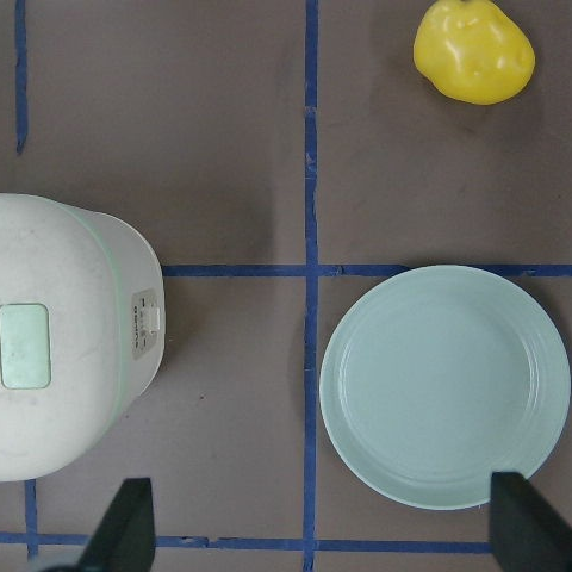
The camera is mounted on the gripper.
How much more forward travel do the fingers need to be level with the cooker?
=> 133 mm along the approach axis.
You're looking through the wrist camera. How would you move to aim straight at the cooker?
=> 157 mm to the left and 15 mm up in the tool frame.
If the hand keeps moving straight where it points, how far until the fingertips are level with the small control?
=> About 221 mm, forward only.
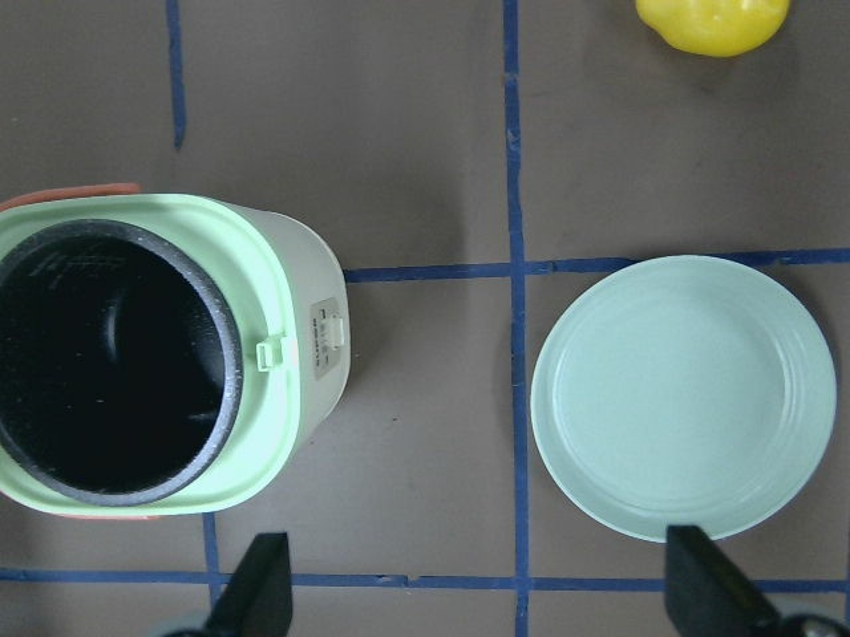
How much more forward travel do the fingers need to be level with the cooker?
=> 255 mm along the approach axis.
You're looking through the wrist camera. How would you move to aim straight at the cooker?
=> 202 mm to the left and 9 mm up in the tool frame.
